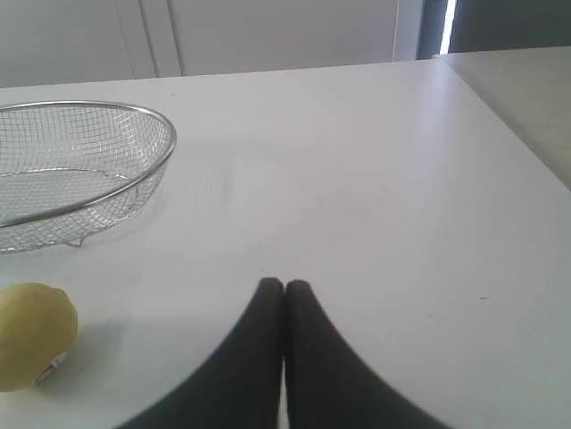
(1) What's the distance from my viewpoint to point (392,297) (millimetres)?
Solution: Close to 312 mm.
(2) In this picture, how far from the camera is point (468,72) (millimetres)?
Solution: Approximately 657 mm.
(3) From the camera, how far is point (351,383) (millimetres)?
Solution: Around 68 mm.
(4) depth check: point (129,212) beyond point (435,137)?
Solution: No
